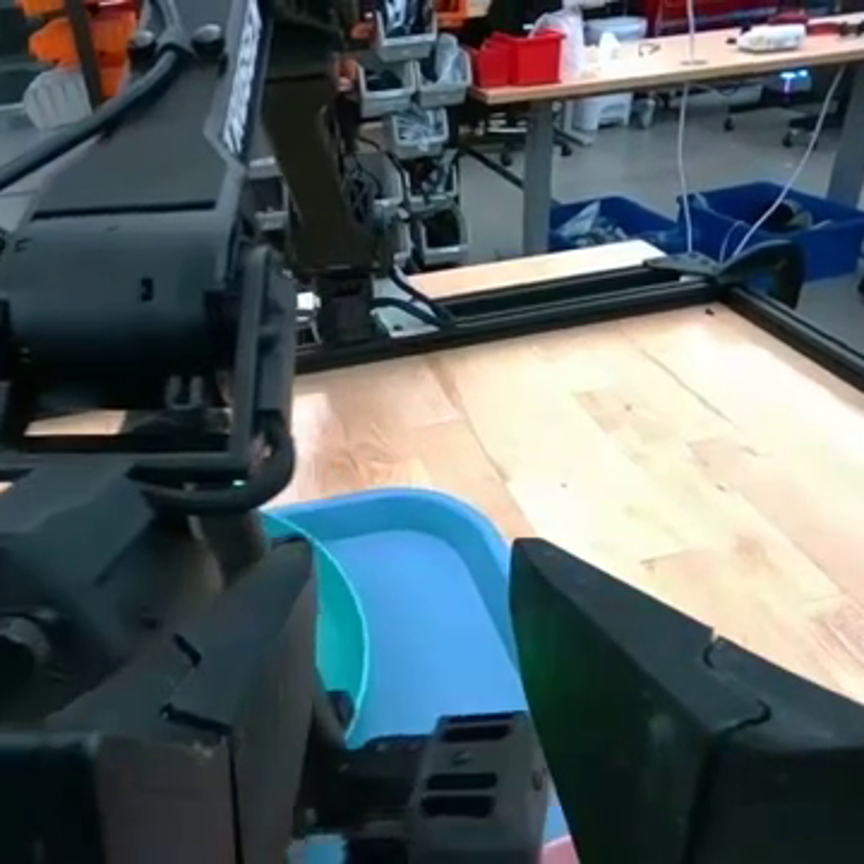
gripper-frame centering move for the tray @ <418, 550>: 4.2 cm right, 18.3 cm down.
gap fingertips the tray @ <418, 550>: 38.4 cm.
